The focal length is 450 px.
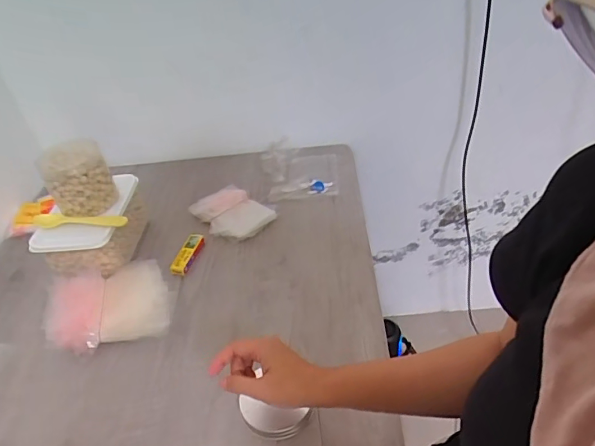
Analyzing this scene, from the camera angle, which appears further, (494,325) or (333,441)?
(494,325)

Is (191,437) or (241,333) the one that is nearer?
(191,437)

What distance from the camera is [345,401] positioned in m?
0.444

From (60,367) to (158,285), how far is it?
16.8cm

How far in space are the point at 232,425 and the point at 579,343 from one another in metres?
0.417

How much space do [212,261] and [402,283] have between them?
807mm

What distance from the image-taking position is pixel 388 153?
3.651 ft

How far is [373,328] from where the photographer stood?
61.6 centimetres

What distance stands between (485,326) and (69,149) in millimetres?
1345

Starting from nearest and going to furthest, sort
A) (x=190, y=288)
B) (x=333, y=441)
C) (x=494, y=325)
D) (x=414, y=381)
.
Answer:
(x=414, y=381)
(x=333, y=441)
(x=190, y=288)
(x=494, y=325)

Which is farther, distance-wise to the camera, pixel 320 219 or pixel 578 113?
pixel 578 113

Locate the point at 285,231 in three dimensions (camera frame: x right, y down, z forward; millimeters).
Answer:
(-21, 15, 809)

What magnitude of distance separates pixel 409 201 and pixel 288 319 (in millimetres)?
687

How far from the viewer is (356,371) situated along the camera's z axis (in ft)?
1.473

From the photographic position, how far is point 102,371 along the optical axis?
60.6 centimetres

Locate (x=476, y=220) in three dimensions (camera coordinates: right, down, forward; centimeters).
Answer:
(50.8, -0.8, 126.3)

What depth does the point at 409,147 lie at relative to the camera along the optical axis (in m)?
1.113

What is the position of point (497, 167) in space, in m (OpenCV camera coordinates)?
(0.514, -0.143, 1.147)

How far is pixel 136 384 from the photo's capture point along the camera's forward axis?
59.2 centimetres

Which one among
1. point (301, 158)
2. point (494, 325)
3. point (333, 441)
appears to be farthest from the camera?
point (494, 325)

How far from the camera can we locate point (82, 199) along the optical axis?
0.715 meters

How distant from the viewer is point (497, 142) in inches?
43.02

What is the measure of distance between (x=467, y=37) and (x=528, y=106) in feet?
0.763
